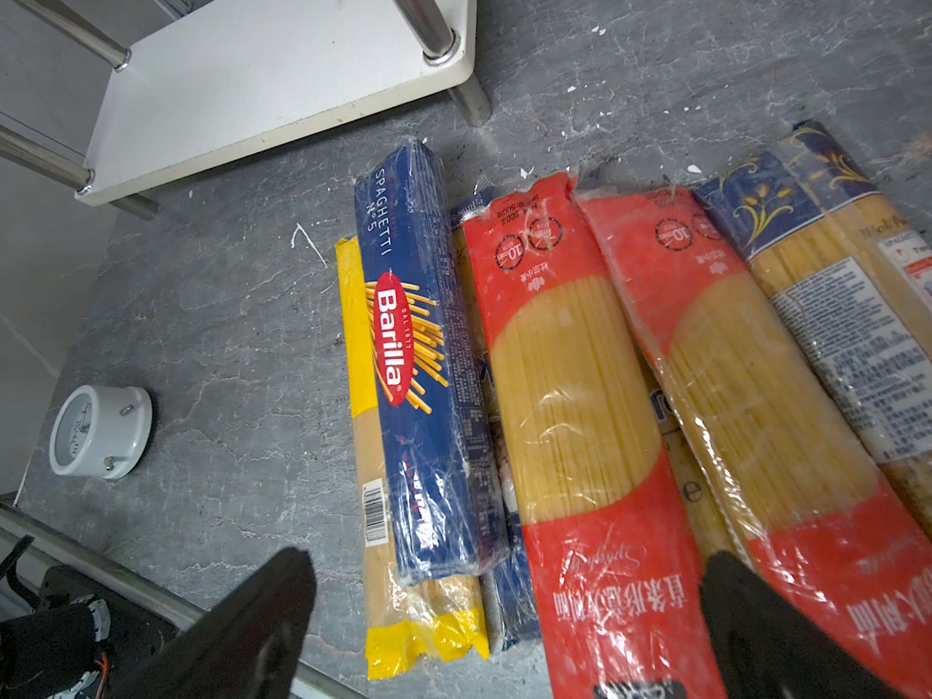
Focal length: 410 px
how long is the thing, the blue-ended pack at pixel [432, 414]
26.0 cm
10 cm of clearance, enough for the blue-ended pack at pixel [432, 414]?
yep
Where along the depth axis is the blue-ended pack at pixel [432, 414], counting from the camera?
23.1 cm
